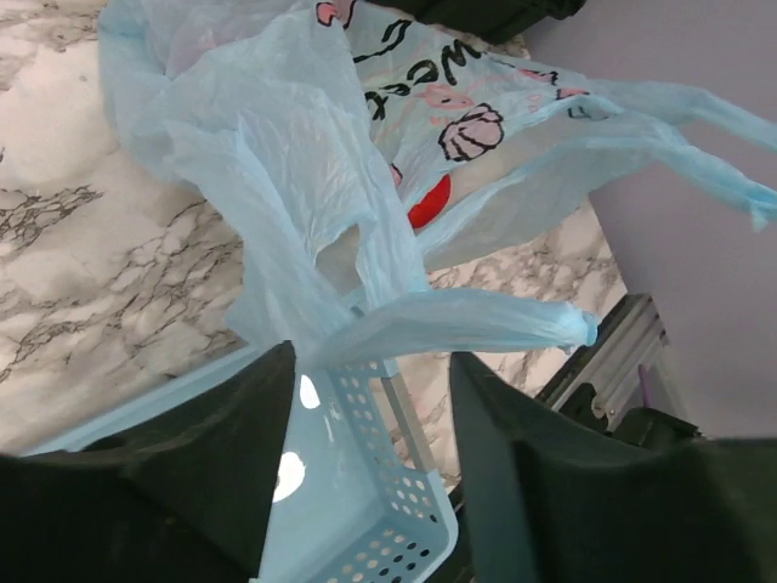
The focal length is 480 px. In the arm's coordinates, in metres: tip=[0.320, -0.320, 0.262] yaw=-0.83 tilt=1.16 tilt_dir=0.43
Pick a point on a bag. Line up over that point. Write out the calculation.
Bag: pixel (295, 139)
Going straight down, the gripper lands at: (187, 374)
Error right in the picture ≈ 0.002 m
Error up in the picture ≈ 0.108 m
Picture right, in the arm's axes = (cos(yaw), sin(yaw)) = (cos(-0.83), sin(-0.83)) = (0.675, -0.738)
Picture up, in the arm's axes = (-sin(yaw), cos(yaw)) = (0.738, 0.675)
Move = error right × picture right + error up × picture up = 0.002 × (0.675, -0.738) + 0.108 × (0.738, 0.675) = (0.081, 0.071) m
Target = tip + move = (0.320, -0.320) + (0.081, 0.071) = (0.401, -0.249) m
Length of the move = √(0.081² + 0.071²) = 0.108 m
Already lined up (within 0.02 m)? 0.108 ≥ 0.02, so no
